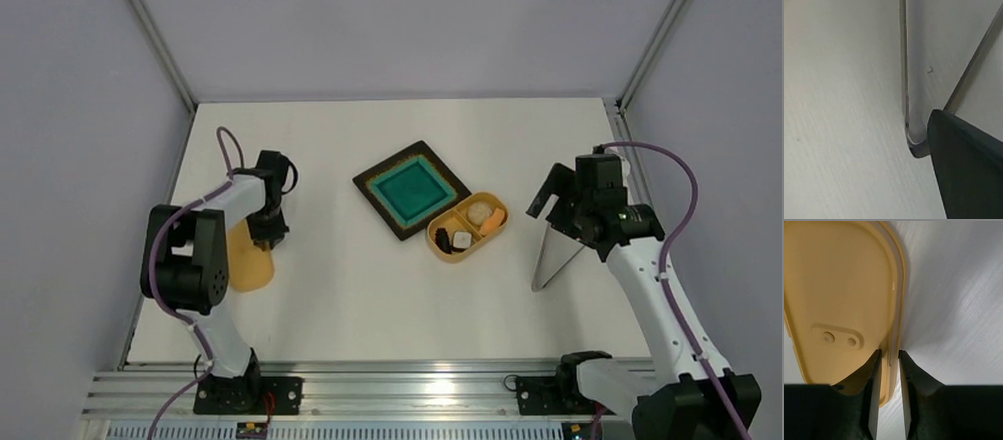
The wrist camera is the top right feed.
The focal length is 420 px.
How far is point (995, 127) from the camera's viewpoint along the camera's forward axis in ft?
1.033

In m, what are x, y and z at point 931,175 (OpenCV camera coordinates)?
(0.027, 0.049, 0.331)

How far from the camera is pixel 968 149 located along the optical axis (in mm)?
119

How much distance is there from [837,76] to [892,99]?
4.4 centimetres

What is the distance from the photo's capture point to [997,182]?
102mm

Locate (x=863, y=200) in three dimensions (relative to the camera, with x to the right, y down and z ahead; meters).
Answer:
(-0.025, 0.072, 0.343)

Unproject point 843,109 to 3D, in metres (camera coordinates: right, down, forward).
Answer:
(-0.039, 0.000, 0.323)

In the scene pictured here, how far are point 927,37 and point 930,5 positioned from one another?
0.023m

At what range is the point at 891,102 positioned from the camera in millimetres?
318

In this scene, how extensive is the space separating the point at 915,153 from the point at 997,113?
0.065 meters

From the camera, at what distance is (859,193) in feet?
1.122

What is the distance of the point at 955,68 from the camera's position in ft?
1.001

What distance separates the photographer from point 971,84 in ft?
1.007

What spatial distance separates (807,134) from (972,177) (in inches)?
9.19

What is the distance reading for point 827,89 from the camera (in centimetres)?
32.0

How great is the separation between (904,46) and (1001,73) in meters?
0.069

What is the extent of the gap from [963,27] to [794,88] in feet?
0.440

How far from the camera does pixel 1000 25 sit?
0.960 ft
